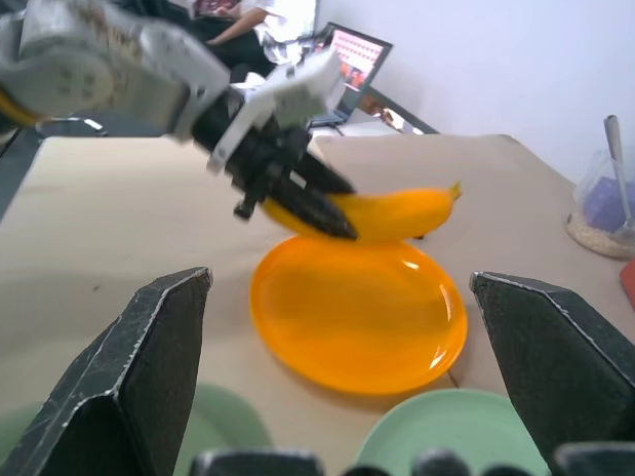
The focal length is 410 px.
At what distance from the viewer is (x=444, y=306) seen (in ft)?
1.287

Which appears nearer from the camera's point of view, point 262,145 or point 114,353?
point 114,353

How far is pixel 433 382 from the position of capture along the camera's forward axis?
1.102 ft

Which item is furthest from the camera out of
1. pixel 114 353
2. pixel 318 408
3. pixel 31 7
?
pixel 318 408

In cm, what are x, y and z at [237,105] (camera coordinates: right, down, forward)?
(-5.7, -9.5, 28.8)

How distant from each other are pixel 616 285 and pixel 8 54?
61.7 cm

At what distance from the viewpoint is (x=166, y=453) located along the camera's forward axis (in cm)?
7.0

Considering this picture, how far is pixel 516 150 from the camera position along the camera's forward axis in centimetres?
76.3

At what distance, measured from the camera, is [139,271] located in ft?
1.256

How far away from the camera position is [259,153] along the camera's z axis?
277mm

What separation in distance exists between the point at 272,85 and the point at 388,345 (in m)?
0.231

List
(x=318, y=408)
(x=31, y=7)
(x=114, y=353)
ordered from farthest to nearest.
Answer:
(x=318, y=408) → (x=31, y=7) → (x=114, y=353)

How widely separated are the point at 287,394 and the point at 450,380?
0.454 feet

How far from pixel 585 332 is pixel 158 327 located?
0.070 m

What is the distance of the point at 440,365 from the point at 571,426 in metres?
0.279

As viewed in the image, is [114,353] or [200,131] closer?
[114,353]

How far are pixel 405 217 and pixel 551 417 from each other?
24.2 centimetres

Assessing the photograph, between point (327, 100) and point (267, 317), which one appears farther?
point (267, 317)

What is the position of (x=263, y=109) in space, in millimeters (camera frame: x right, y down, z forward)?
(-36, -86, 269)

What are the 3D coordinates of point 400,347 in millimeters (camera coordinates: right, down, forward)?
(72, 94, 352)

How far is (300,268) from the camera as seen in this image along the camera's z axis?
0.413 meters

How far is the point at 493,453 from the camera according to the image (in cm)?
28.8

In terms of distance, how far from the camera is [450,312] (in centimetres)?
38.5
